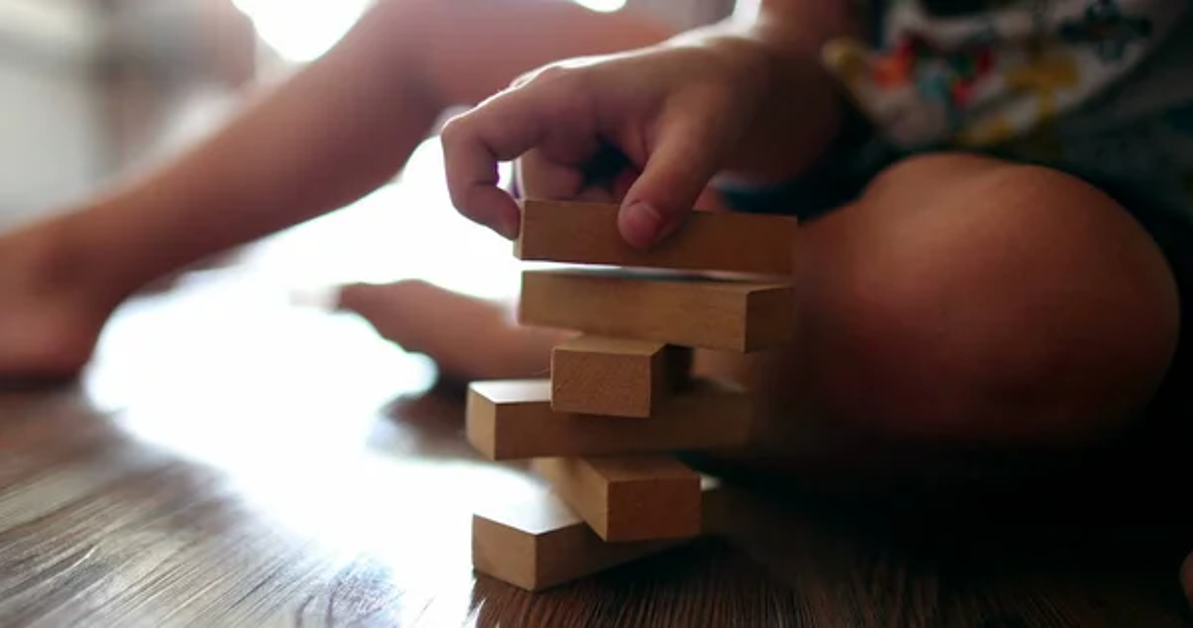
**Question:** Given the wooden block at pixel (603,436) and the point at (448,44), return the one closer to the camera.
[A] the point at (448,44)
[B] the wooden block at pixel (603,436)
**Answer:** B

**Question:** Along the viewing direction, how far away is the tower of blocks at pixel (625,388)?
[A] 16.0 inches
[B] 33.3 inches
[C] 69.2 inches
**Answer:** A

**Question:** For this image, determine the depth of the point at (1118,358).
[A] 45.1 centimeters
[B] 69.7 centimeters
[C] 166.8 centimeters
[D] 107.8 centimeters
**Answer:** A

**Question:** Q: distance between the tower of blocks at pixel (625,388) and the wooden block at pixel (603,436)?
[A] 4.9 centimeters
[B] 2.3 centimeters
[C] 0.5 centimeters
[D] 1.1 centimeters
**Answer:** B

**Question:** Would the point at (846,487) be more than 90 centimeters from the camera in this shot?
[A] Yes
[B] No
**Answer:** B

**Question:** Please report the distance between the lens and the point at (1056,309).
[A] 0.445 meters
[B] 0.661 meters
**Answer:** A

